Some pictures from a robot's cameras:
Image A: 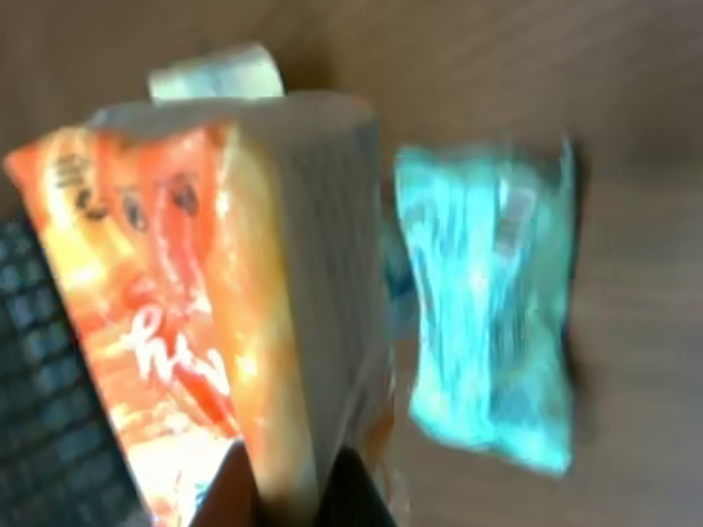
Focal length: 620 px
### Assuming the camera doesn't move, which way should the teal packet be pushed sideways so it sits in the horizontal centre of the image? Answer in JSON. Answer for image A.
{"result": "left"}

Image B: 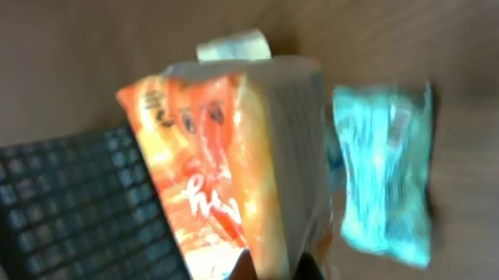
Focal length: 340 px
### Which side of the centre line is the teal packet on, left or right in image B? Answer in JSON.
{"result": "right"}

